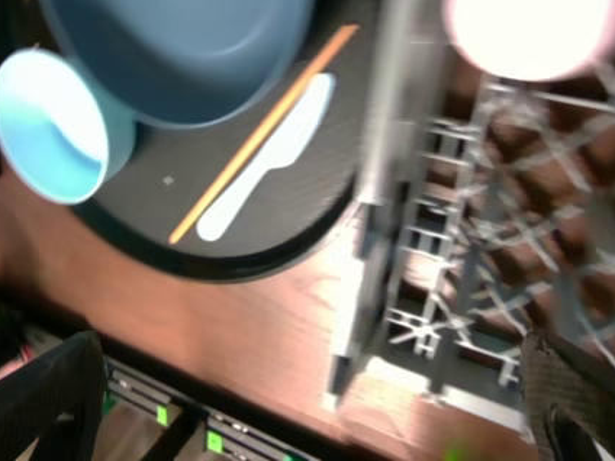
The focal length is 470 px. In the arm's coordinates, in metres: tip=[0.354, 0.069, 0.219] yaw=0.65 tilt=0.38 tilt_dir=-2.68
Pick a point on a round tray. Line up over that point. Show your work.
Round tray: at (299, 200)
Going straight down, the gripper lands at: (447, 140)
Error right in the picture ≈ -0.103 m
Error up in the picture ≈ -0.058 m
Picture right, in the arm's axes = (cos(yaw), sin(yaw)) = (cos(0.65), sin(0.65)) = (0.796, 0.605)
Picture up, in the arm's axes = (-sin(yaw), cos(yaw)) = (-0.605, 0.796)
Move = error right × picture right + error up × picture up = -0.103 × (0.796, 0.605) + (-0.058) × (-0.605, 0.796) = (-0.047, -0.108) m
New position = tip + move = (0.354, 0.069) + (-0.047, -0.108) = (0.307, -0.039) m
Length of the move = √((-0.047)² + (-0.108)²) = 0.118 m
Lined up to begin with (within 0.02 m)? 0.118 ≥ 0.02, so no
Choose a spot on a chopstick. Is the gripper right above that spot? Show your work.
Chopstick: at (328, 52)
Going straight down, the gripper lands at: (447, 140)
Error right in the picture ≈ -0.080 m
Error up in the picture ≈ 0.048 m
Picture right, in the arm's axes = (cos(yaw), sin(yaw)) = (cos(0.65), sin(0.65)) = (0.796, 0.605)
Picture up, in the arm's axes = (-sin(yaw), cos(yaw)) = (-0.605, 0.796)
Move = error right × picture right + error up × picture up = -0.080 × (0.796, 0.605) + 0.048 × (-0.605, 0.796) = (-0.093, -0.010) m
New position = tip + move = (0.354, 0.069) + (-0.093, -0.010) = (0.261, 0.059) m
Length of the move = √((-0.093)² + (-0.010)²) = 0.094 m
Lined up (within 0.02 m)? 0.094 ≥ 0.02, so no
